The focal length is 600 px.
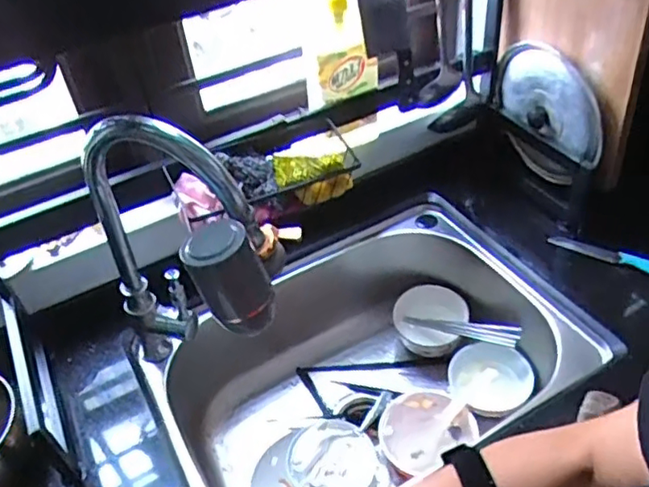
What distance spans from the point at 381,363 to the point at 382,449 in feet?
0.575

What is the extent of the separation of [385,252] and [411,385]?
227 mm

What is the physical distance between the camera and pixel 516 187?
1015 mm

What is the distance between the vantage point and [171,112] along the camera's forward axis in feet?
2.971

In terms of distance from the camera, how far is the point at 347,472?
2.859 feet

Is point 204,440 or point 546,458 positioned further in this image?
point 204,440

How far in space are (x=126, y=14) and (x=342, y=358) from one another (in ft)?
2.099

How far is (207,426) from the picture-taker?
0.954 m

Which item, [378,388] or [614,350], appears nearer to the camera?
[614,350]

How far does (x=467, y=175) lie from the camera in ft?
3.493

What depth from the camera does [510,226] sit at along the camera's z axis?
3.324 feet

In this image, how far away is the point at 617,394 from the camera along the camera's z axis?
0.704 m

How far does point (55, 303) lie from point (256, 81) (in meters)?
0.453

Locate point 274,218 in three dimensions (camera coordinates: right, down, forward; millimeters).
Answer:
(-68, -34, 825)

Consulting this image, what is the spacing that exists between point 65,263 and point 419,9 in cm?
65.6

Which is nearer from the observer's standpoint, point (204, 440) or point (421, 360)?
point (204, 440)

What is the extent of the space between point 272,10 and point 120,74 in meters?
0.283

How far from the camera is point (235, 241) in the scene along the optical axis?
1.786ft

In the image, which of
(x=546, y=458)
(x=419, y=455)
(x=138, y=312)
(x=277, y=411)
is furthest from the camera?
(x=277, y=411)

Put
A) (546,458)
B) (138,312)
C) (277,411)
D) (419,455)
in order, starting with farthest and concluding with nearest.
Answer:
(277,411) → (419,455) → (138,312) → (546,458)

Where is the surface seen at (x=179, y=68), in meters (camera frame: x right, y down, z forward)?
(-0.209, -0.252, 0.868)

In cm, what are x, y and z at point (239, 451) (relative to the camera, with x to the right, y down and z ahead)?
(-13.1, 31.9, 92.9)

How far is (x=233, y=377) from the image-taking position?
39.92 inches
